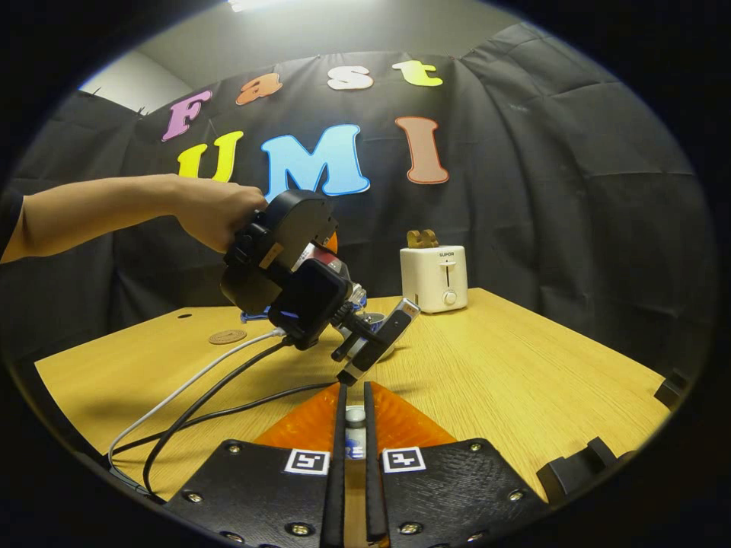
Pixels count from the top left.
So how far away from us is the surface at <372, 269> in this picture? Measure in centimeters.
75.2
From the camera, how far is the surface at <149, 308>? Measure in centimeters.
69.3
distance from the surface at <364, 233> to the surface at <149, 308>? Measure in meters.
0.933
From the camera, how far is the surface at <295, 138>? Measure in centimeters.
70.2
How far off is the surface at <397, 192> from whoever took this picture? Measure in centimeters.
73.0
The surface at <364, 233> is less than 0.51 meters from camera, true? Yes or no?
No.
